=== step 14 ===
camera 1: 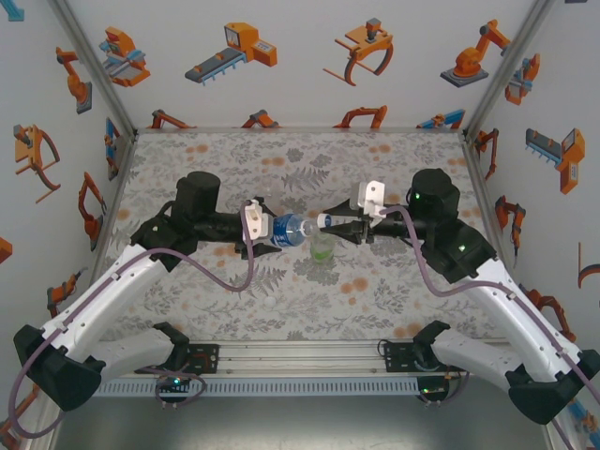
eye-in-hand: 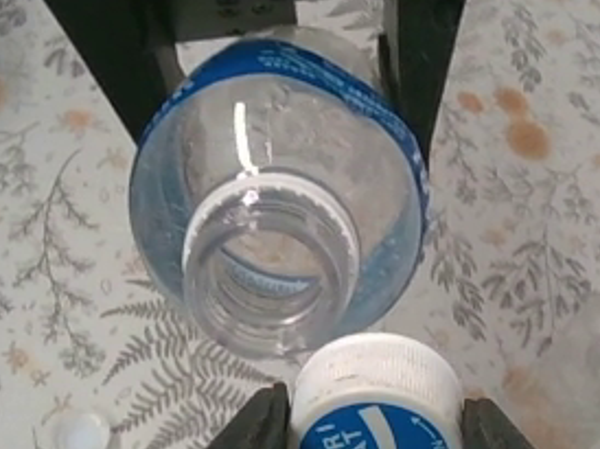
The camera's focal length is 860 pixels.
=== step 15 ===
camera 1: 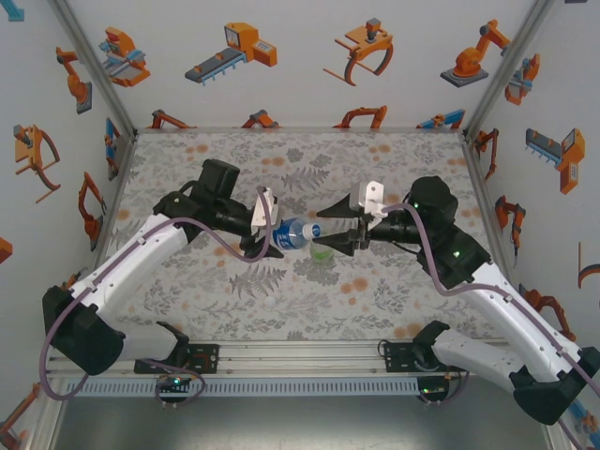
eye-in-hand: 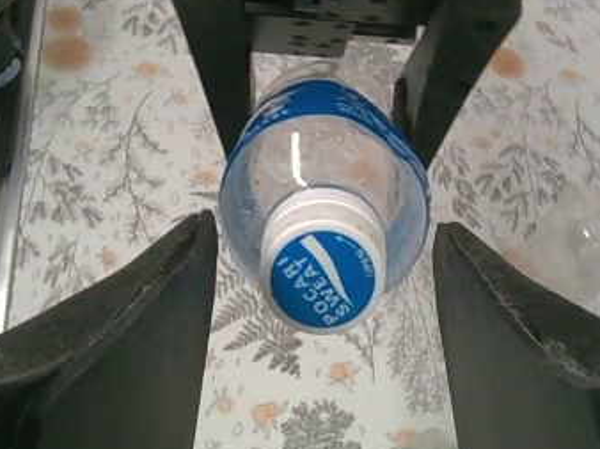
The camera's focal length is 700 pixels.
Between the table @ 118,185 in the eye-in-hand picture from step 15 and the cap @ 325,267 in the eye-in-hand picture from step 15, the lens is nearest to the cap.
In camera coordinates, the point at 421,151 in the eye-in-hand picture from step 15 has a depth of 10 inches.
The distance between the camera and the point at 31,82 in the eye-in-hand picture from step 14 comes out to 24 inches.
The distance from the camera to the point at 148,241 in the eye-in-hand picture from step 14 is 7 inches.
